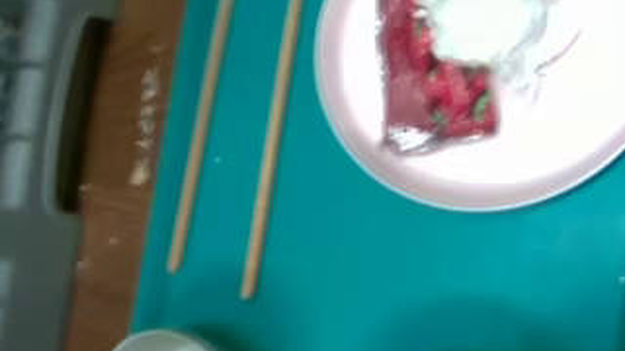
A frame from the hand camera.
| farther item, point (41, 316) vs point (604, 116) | Point (41, 316). |
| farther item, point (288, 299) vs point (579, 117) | Point (288, 299). |
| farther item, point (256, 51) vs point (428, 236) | Point (256, 51). |
